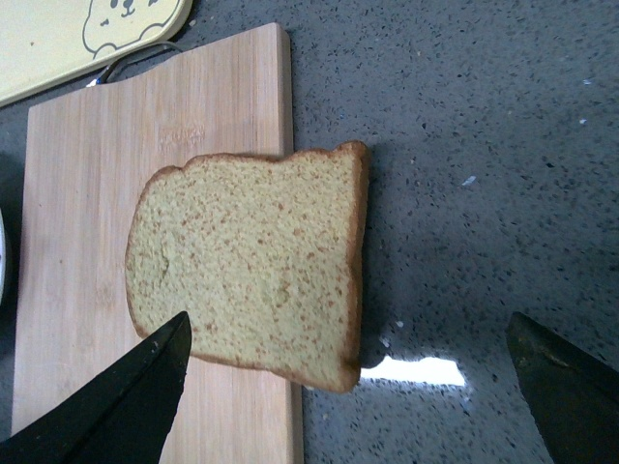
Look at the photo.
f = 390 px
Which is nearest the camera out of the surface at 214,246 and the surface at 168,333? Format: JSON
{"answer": "surface at 168,333"}
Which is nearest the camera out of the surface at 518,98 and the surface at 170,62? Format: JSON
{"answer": "surface at 518,98"}
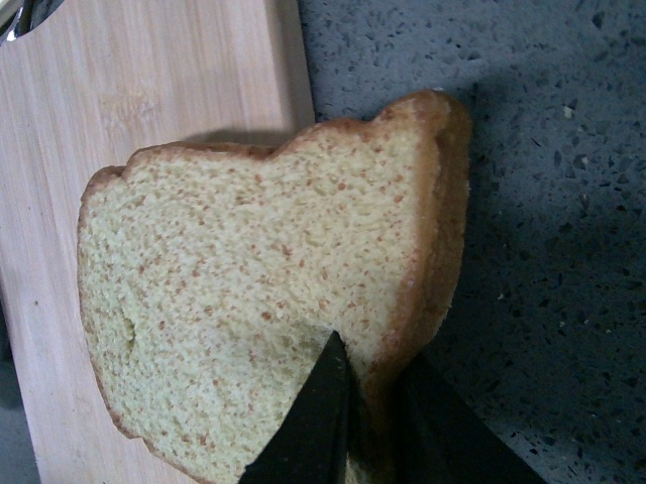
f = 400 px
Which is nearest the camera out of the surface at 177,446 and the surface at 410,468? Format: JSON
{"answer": "surface at 410,468"}
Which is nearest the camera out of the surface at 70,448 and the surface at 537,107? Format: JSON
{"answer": "surface at 537,107"}
